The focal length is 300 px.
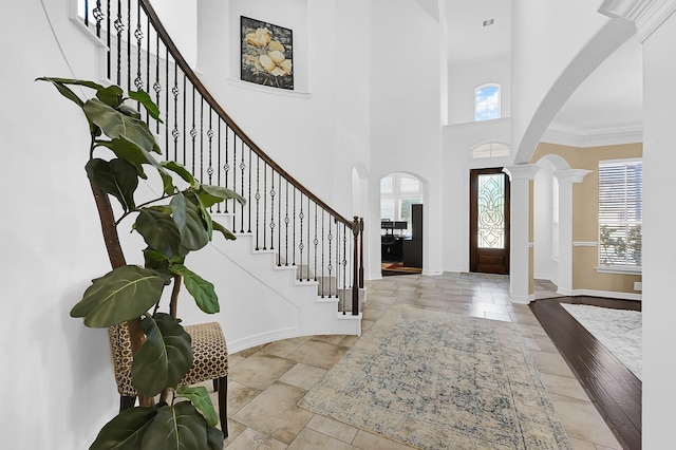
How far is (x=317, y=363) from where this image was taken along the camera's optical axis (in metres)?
2.61

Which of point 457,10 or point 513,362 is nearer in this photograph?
point 513,362

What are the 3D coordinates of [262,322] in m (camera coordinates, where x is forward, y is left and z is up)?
(2.99, 0.76, -0.99)

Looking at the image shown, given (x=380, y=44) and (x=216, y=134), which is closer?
(x=216, y=134)

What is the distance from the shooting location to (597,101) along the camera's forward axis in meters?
3.98

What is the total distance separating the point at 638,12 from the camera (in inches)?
39.3

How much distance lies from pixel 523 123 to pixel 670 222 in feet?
9.88

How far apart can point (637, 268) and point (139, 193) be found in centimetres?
682

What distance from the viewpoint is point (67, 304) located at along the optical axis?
1.36 metres

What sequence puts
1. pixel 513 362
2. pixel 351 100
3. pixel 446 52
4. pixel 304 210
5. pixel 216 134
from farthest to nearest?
pixel 446 52, pixel 351 100, pixel 304 210, pixel 216 134, pixel 513 362

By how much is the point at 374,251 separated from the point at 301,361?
13.3 feet

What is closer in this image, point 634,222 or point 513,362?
point 513,362

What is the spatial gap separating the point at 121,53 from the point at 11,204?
229 centimetres

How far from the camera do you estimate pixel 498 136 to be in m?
6.73

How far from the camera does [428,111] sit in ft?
22.1

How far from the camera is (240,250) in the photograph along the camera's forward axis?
9.16ft

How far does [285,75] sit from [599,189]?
5.59 meters

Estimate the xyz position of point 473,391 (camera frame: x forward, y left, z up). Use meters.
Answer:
(2.22, -1.02, -1.25)

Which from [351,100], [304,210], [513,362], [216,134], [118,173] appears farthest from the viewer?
[351,100]

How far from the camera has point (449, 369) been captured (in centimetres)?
255

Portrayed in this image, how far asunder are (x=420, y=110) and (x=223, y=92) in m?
4.50

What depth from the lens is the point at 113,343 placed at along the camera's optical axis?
1.52 meters

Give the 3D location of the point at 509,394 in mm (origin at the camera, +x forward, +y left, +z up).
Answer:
(2182, -1266, -1251)
